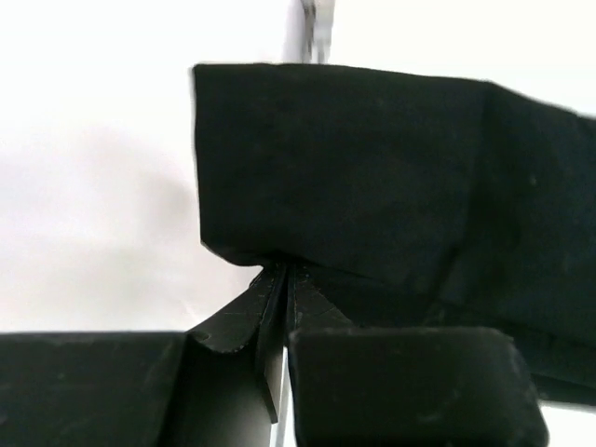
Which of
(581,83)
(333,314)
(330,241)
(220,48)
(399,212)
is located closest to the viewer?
(333,314)

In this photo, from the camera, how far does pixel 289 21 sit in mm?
462

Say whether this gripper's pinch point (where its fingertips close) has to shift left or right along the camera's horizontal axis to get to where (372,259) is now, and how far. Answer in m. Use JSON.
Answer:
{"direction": "right", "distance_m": 0.040}

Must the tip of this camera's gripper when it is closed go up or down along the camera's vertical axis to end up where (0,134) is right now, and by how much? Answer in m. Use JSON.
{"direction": "up", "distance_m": 0.057}

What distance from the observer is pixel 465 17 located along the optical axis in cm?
44.4

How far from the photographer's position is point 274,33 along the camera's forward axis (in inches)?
16.42

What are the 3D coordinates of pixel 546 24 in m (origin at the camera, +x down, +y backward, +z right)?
(-0.239, -0.422, 0.287)

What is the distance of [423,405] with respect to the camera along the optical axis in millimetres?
29

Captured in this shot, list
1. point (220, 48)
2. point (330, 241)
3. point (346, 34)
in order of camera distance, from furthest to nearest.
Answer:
point (346, 34)
point (220, 48)
point (330, 241)

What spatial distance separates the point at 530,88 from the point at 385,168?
359mm

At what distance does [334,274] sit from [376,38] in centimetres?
41.6

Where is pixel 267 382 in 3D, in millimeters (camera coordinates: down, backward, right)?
(36, -85, -8)

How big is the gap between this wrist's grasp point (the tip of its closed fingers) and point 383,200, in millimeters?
61

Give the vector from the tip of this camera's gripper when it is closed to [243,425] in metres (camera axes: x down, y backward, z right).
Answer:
(0.020, 0.083, -0.005)

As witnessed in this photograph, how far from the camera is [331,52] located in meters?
0.483

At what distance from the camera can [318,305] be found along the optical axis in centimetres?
9.3

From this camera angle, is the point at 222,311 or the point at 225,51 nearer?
the point at 222,311

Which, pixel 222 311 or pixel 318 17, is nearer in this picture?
pixel 222 311

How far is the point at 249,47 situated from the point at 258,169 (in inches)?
10.31

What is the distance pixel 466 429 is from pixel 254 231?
124 mm

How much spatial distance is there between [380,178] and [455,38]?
0.374 metres

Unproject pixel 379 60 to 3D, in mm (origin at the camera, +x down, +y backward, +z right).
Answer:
(-216, -466, 101)

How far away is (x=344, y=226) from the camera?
164 mm

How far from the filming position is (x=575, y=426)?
37.8cm

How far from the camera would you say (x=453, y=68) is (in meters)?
0.443

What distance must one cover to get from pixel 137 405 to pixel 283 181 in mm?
129

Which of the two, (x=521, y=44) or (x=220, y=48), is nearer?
(x=220, y=48)
